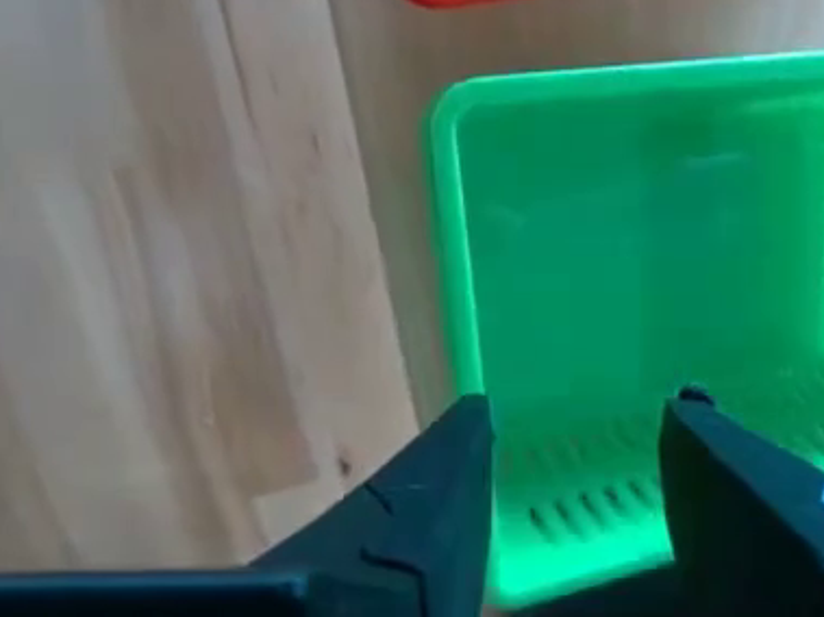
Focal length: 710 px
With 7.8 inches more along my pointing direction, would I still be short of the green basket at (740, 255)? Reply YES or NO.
NO
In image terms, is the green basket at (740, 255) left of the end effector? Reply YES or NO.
NO
